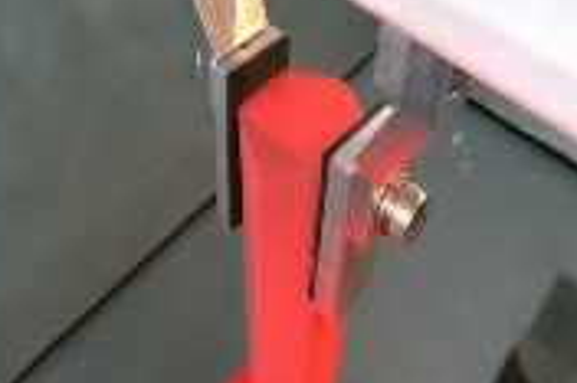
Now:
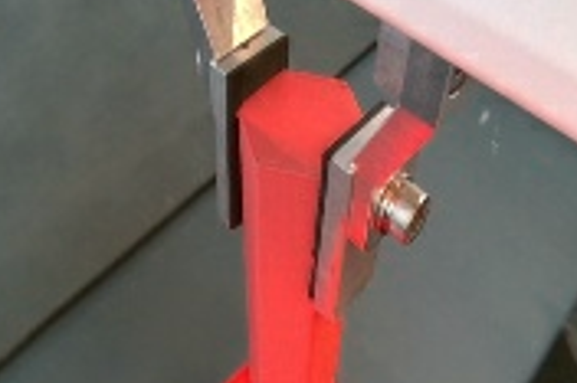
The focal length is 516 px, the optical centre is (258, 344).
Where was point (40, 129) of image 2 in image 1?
[37, 174]
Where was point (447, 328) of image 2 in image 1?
[417, 345]
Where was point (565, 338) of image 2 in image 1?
[515, 354]
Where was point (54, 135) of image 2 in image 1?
[50, 179]
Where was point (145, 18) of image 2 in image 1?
[133, 64]
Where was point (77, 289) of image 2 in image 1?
[74, 319]
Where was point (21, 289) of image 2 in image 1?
[22, 322]
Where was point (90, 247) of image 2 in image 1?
[85, 279]
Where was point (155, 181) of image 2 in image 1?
[145, 215]
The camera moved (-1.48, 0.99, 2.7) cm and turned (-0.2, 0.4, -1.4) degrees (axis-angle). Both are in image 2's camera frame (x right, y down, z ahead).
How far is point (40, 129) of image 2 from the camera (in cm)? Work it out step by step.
Same point in image 1: (37, 174)
Lens distortion: small, but non-square pixels can throw off triangulation
Depth by eye ≈ 33.5 cm
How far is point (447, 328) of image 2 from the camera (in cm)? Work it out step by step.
Same point in image 1: (417, 345)
Lens distortion: small
With the camera's turn undone = (417, 345) rotated by (0.2, -0.4, 1.4) degrees = (413, 347)
Parallax in x = 413 − 447 = -34 px
Pixels from centre = 413 − 258 = 155 px
Depth = (focal length × move right − pixels from centre × move ahead) ÷ parallax = (516 × (-1.48) − 155 × 2.7) ÷ (-34) = (-763.68 − 418.5) ÷ (-34) = -1182.18 ÷ (-34) = 34.8 cm
